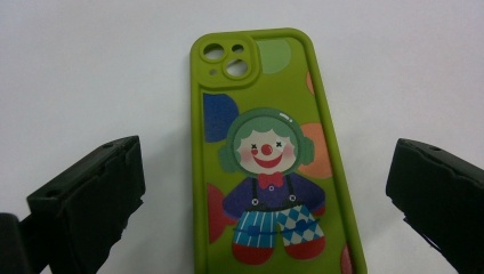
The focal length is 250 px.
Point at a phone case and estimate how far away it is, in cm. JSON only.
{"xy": [274, 223], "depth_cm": 11.6}
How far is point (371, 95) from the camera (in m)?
0.15
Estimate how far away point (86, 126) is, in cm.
14.7
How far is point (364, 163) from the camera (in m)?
0.14
